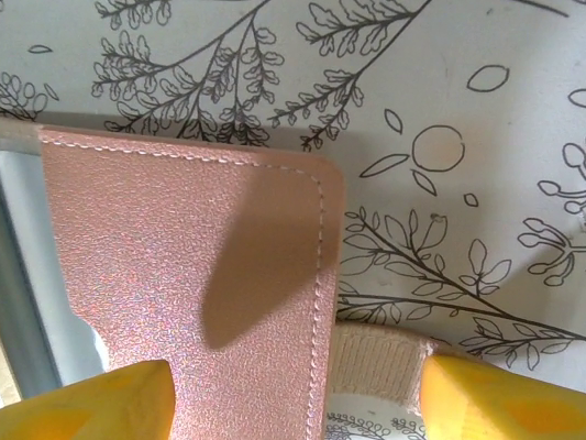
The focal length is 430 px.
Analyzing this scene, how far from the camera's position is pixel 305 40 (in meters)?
0.072

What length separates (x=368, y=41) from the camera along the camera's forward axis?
71mm

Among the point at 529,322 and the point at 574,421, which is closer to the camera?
the point at 574,421

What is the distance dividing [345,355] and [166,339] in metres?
0.041

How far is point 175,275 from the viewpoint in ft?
0.291

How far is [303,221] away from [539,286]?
4.9cm

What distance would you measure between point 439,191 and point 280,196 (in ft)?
0.097

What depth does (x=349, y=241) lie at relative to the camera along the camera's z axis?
8.8cm

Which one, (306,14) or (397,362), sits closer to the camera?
(306,14)

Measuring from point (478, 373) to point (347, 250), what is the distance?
0.034 m

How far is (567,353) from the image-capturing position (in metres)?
0.090

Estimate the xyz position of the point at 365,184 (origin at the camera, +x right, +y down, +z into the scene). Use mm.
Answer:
(14, -7, 82)

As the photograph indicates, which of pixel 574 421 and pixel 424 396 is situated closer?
pixel 574 421

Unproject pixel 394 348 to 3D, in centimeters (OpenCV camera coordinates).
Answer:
(2.3, 2.9, 9.7)

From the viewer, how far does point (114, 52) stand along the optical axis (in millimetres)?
79

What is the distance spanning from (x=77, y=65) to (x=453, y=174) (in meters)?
0.074

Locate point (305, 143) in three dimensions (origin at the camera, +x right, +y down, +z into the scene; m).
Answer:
(0.002, -0.014, 0.081)

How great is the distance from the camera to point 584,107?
6.9 centimetres

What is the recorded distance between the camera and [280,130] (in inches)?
3.16

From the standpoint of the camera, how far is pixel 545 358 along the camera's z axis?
3.61 inches

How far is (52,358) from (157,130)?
6.8 centimetres
